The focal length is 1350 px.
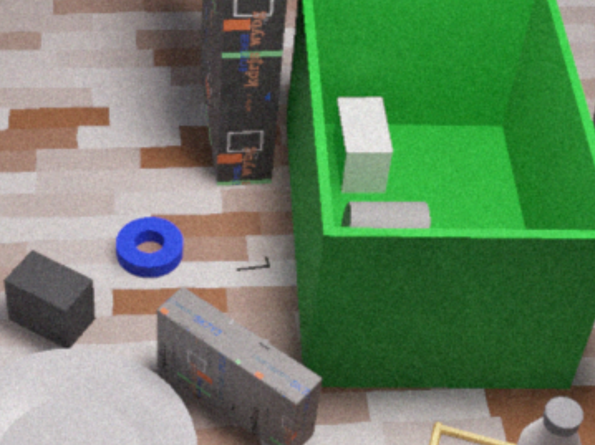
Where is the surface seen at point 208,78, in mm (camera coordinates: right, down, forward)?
(-101, -163, 1518)

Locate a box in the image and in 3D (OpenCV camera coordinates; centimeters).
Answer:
(242, 22), at (-5.4, -19.6, 131.8)

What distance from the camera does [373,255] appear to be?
1171mm

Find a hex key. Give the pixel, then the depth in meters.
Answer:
(466,437), 1.276 meters

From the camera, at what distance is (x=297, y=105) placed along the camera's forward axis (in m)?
1.42

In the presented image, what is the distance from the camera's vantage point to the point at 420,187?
1502mm

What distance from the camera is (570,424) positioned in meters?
1.10

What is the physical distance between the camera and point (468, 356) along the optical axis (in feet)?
4.22

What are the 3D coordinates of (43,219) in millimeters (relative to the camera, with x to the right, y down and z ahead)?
(-272, -4, 1432)

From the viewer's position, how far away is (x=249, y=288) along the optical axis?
1388mm

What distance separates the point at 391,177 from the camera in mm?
1509

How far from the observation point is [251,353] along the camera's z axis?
1220mm
